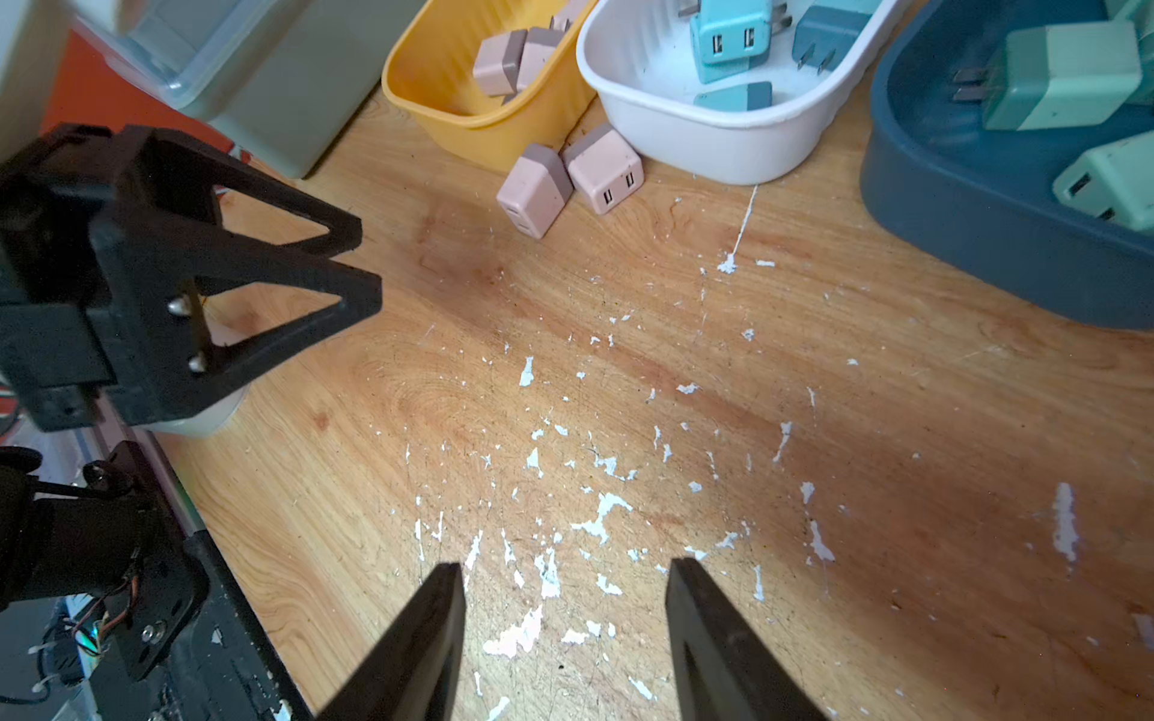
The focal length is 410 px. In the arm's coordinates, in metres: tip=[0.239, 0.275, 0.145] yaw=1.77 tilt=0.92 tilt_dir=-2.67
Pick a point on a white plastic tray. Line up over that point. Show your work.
White plastic tray: pixel (635, 53)
Going straight down, the gripper lands at: (649, 559)
Gap right in the picture ≈ 0.018 m, ignoring height (the point only appears left of the landing spot because of the viewpoint)
Gap up in the picture ≈ 0.318 m
Picture right, in the arm's axes = (cos(yaw), sin(yaw)) = (cos(1.77), sin(1.77)) = (-0.198, 0.980)
Picture up, in the arm's axes = (-sin(yaw), cos(yaw)) = (-0.980, -0.198)
Move = gap right * picture right + gap up * picture up = 0.018 * (-0.198, 0.980) + 0.318 * (-0.980, -0.198) = (-0.315, -0.045) m
Goal = tip + move = (0.239, 0.275) + (-0.315, -0.045) = (-0.076, 0.230) m
Length of the move = sqrt((-0.315)^2 + (-0.045)^2) = 0.318 m
Lined up before moving (within 0.02 m)? 0.318 >= 0.02, so no
